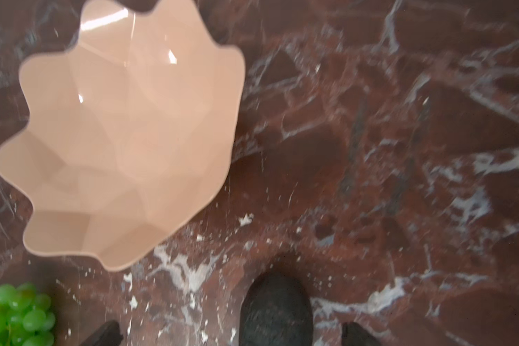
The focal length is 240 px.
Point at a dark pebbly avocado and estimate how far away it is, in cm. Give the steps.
Pixel: (276, 311)
Endpoints: (239, 335), (312, 340)
Size in pixels = sqrt((312 - 239)^2 + (340 - 335)^2) = 73 px
Physical size ≈ 5.2 cm
Distance = focal length * physical size / size in pixels = 240 * 5.2 / 73 = 17.1 cm
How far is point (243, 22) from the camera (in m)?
0.276
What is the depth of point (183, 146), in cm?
25.6
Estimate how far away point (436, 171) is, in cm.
20.5
